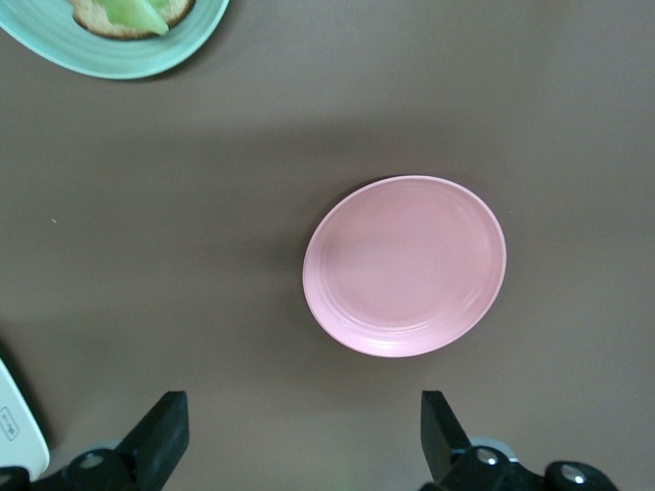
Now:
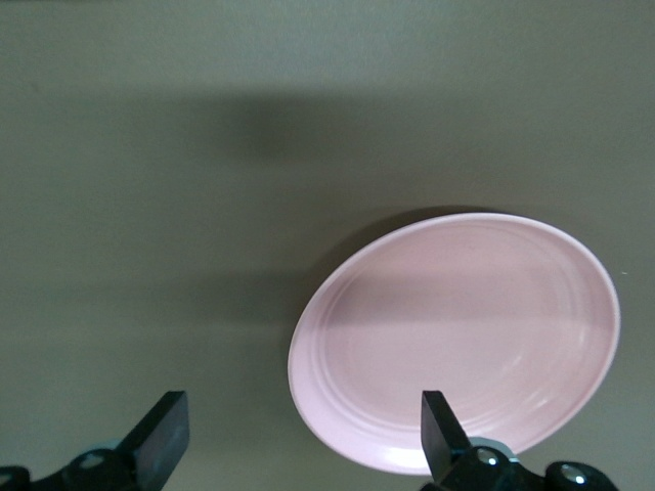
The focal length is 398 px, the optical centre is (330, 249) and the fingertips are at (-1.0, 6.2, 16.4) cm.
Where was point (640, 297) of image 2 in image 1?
[525, 230]
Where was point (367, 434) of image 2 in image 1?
[365, 335]
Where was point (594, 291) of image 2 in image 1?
[489, 226]
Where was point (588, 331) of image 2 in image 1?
[491, 254]
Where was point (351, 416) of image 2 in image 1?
[350, 323]
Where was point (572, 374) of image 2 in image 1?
[487, 282]
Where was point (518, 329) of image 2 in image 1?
[449, 254]
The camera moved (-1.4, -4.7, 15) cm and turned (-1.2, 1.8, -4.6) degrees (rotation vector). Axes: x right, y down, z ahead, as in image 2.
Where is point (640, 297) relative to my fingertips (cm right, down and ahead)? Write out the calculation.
Match in image 1: (525, 230)
Lens distortion: small
Corrected for the turn = (525, 230) rotated by (1.2, -1.8, 4.6) degrees = (511, 237)
Parallax in x = 511 − 640 = -129 px
Pixels from centre = 511 − 330 = 181 px
Depth = (focal length × move right − pixels from centre × move ahead) / parallax = (398 × (-1.4) − 181 × 15) / (-129) = (-557.2 − 2715) / (-129) = -3272.2 / (-129) = 25.4 cm
Right of the camera ≈ 20.0 cm
Down from the camera ≈ 3.1 cm
From the fingertips = (right, down, depth) − fingertips = (20.0, 3.1, 25.4) − (-1.0, 6.2, 16.4) = (21.0, -3.1, 9.0) cm
Between the fingers? no
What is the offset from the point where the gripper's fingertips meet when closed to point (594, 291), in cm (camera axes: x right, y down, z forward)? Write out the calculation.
Match in image 1: (489, 226)
Lens distortion: small
Corrected for the turn = (489, 226) rotated by (1.2, -1.8, 4.6) degrees = (476, 230)
Parallax in x = 476 − 594 = -118 px
Pixels from centre = 476 − 330 = 146 px
Depth = (focal length × move right − pixels from centre × move ahead) / parallax = (398 × (-1.4) − 146 × 15) / (-118) = (-557.2 − 2190) / (-118) = -2747.2 / (-118) = 23.3 cm
Right of the camera ≈ 15.6 cm
Down from the camera ≈ 2.4 cm
From the fingertips = (right, down, depth) − fingertips = (15.6, 2.4, 23.3) − (-1.0, 6.2, 16.4) = (16.6, -3.8, 6.9) cm
Between the fingers? no
